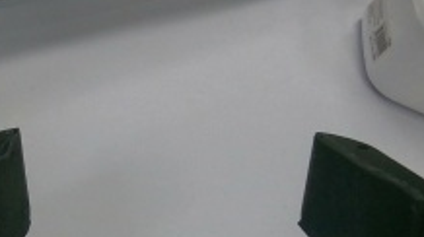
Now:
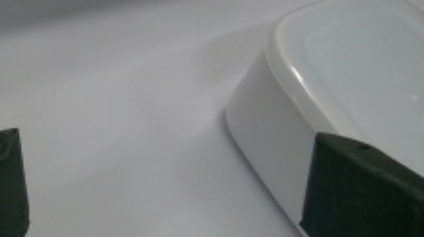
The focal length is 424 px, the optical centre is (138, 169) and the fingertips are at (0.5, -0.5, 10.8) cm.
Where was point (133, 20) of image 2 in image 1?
[137, 41]
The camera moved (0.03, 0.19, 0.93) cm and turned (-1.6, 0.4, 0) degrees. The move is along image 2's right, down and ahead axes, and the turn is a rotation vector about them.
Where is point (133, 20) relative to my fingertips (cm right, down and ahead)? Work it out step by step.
In image 1: (137, 41)
Lens distortion: small
Corrected for the turn = (137, 41) rotated by (1.6, -0.4, 0) degrees = (134, 28)
Parallax in y = 28 − 20 = 8 px, too small to triangulate
Depth ≈ 25.4 cm
Right of the camera = (x − centre x) × depth ÷ focal length = (133 − 138) × 25.4 ÷ 424 = -0.3 cm
Down from the camera = (y − centre y) × depth ÷ focal length = (20 − 169) × 25.4 ÷ 424 = -8.9 cm
Offset = (right, down, depth) − fingertips = (-0.3, -8.9, 25.4) − (0.5, -0.5, 10.8) = (-0.8, -8.4, 14.6) cm
Between the fingers? no
